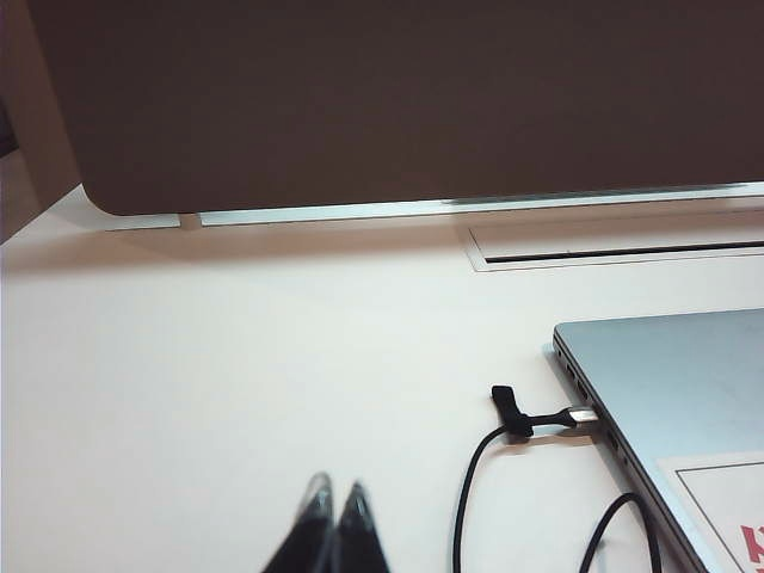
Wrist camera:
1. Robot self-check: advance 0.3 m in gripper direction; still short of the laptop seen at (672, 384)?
nope
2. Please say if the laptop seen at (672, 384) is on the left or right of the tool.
right
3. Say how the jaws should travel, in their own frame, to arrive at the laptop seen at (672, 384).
0.176 m to the right / 0.131 m down / 0.196 m forward
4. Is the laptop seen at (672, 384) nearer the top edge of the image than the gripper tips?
yep
